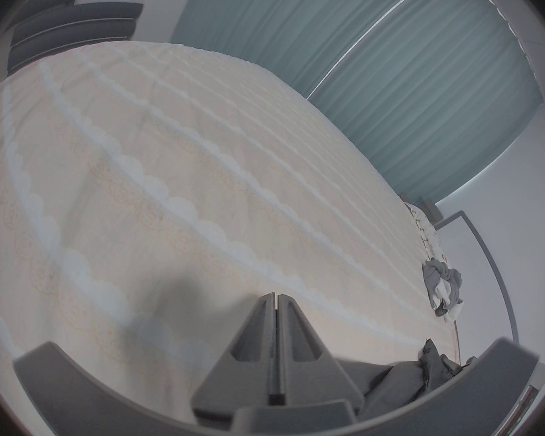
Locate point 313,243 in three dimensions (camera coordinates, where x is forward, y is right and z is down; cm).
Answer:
(19.0, 4.9, 3.0)

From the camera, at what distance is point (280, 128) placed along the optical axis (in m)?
0.322

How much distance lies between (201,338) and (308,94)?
1.547 metres

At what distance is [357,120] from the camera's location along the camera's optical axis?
1.126m

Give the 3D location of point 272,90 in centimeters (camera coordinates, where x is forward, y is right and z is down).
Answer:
(51.8, -0.2, -48.3)

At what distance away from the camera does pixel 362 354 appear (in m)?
0.141

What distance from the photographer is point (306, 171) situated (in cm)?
27.7

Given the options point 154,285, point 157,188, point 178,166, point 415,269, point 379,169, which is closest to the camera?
point 154,285

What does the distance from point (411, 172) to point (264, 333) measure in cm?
177.5

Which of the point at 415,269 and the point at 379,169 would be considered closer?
the point at 415,269

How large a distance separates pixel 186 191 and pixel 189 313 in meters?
0.093

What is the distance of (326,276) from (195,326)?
0.139 metres

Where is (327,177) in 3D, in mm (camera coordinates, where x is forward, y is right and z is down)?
(322, 115, -84)

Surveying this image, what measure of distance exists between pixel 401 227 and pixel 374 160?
99.7 cm

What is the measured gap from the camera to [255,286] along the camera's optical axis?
122 mm

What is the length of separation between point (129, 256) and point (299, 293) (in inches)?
5.40

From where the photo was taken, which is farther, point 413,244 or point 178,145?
point 413,244

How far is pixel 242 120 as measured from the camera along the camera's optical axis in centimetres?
24.6

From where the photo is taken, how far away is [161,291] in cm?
8.3

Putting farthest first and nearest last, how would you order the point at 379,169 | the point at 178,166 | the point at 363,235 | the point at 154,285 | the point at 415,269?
the point at 379,169, the point at 415,269, the point at 363,235, the point at 178,166, the point at 154,285

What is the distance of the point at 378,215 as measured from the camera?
0.417 metres

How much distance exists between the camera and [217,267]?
11.3 cm

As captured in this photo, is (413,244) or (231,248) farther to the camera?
(413,244)
